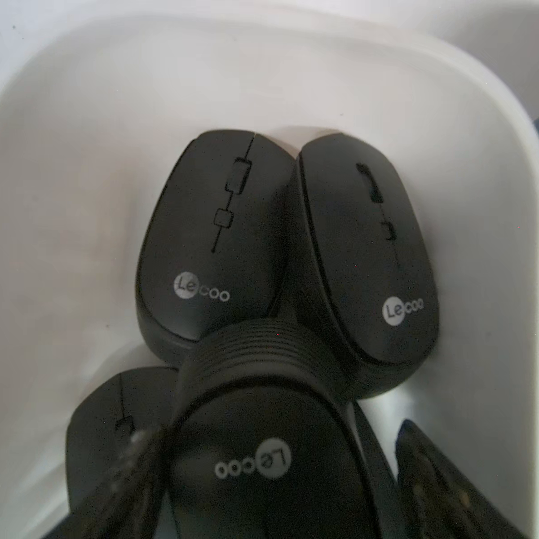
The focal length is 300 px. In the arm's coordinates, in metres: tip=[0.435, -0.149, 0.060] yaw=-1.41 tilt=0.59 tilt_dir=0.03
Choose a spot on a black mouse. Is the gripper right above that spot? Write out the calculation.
Black mouse: at (262, 467)
Spot straight below the gripper: (280, 434)
Offset right in the picture ≈ -0.007 m
Offset up in the picture ≈ 0.000 m
Picture right, in the arm's axes = (cos(yaw), sin(yaw)) = (cos(-1.41), sin(-1.41)) = (0.160, -0.987)
Picture up, in the arm's axes = (-sin(yaw), cos(yaw)) = (0.987, 0.160)
Move = offset right × picture right + offset up × picture up = -0.007 × (0.160, -0.987) + 0.000 × (0.987, 0.160) = (-0.001, 0.007) m
Target = tip + move = (0.435, -0.149) + (-0.001, 0.007) = (0.434, -0.142) m
Distance to move = √((-0.001)² + 0.007²) = 0.007 m
Lined up (within 0.02 m)? 0.007 < 0.02, so yes
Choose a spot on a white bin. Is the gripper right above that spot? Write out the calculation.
White bin: at (522, 233)
Spot straight below the gripper: (280, 434)
Offset right in the picture ≈ 0.069 m
Offset up in the picture ≈ 0.057 m
Picture right, in the arm's axes = (cos(yaw), sin(yaw)) = (cos(-1.41), sin(-1.41)) = (0.160, -0.987)
Picture up, in the arm's axes = (-sin(yaw), cos(yaw)) = (0.987, 0.160)
Move = offset right × picture right + offset up × picture up = 0.069 × (0.160, -0.987) + 0.057 × (0.987, 0.160) = (0.067, -0.059) m
Target = tip + move = (0.435, -0.149) + (0.067, -0.059) = (0.502, -0.208) m
Distance to move = √(0.067² + (-0.059)²) = 0.089 m
Lined up (within 0.02 m)? 0.089 ≥ 0.02, so no
